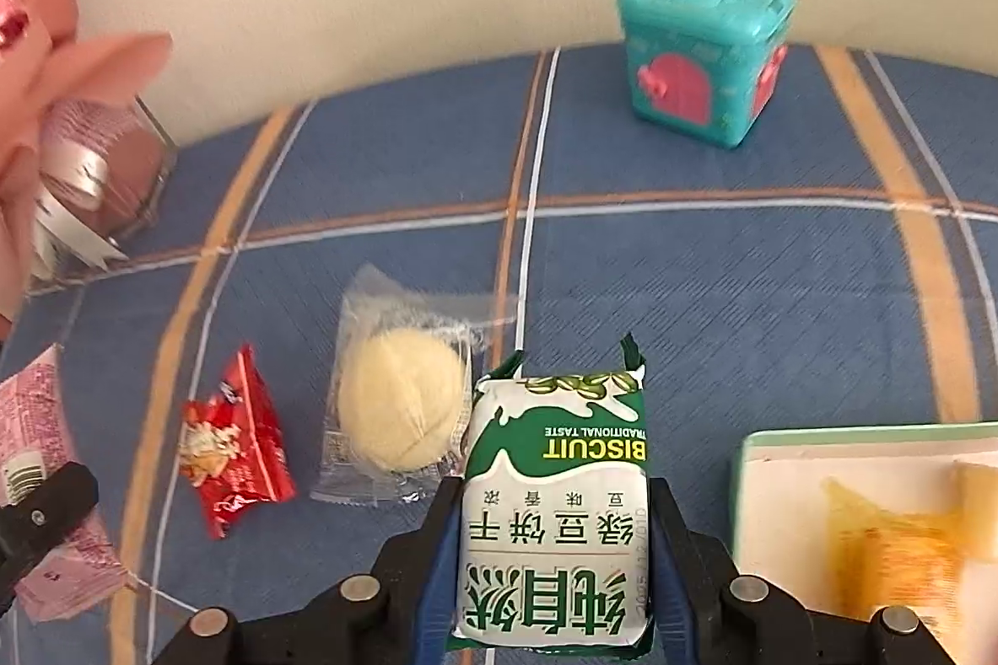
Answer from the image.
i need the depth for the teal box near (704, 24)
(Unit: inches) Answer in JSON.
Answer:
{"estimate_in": 7.7}
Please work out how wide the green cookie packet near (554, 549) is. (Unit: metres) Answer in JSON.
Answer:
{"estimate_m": 0.038}
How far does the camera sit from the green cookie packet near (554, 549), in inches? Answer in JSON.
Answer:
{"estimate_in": 3.9}
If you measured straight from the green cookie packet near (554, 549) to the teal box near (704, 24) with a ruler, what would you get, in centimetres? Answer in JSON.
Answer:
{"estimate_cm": 22.6}
